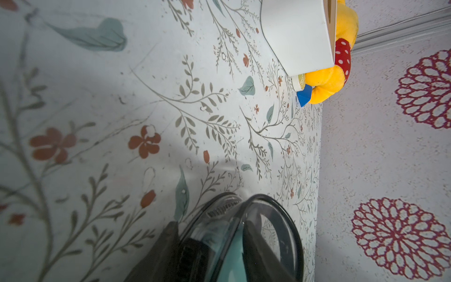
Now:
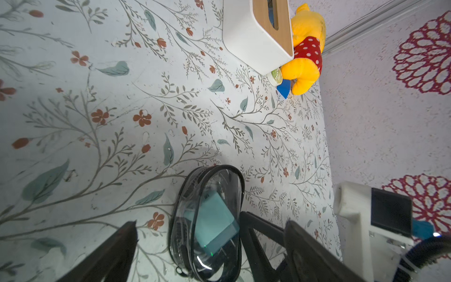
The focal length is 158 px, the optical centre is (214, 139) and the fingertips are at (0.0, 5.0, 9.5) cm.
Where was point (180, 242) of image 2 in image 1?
out of view
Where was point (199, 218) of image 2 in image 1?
out of view
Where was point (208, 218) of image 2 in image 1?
out of view
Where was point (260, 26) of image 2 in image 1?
[323, 14]
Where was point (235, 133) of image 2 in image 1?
[258, 153]
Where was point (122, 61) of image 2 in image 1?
[115, 19]
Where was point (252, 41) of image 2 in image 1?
[304, 30]
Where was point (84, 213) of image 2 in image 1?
out of view
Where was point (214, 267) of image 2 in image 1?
out of view
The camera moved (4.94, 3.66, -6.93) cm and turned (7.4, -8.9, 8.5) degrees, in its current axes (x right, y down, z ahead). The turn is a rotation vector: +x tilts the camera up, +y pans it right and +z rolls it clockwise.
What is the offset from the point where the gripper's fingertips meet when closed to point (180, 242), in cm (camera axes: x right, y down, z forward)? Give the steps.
Match in image 1: out of view, so can't triangulate
Estimated depth ≈ 13.9 cm
Right of the camera ≈ -3.0 cm
Down from the camera ≈ 8.5 cm
From the fingertips = (right, down, depth) - fingertips = (-3.0, 8.5, 13.9) - (0.0, 5.0, 9.5) = (-3.0, 3.5, 4.4) cm
Would the fingertips close on that exact spot? no
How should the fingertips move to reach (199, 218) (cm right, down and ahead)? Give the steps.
Match in image 1: out of view, so can't triangulate
Estimated depth ≈ 14.1 cm
Right of the camera ≈ -1.4 cm
Down from the camera ≈ 6.6 cm
From the fingertips = (right, down, depth) - fingertips = (-1.4, 6.6, 14.1) - (0.0, 5.0, 9.5) = (-1.4, 1.6, 4.6) cm
Would the fingertips close on that exact spot? no
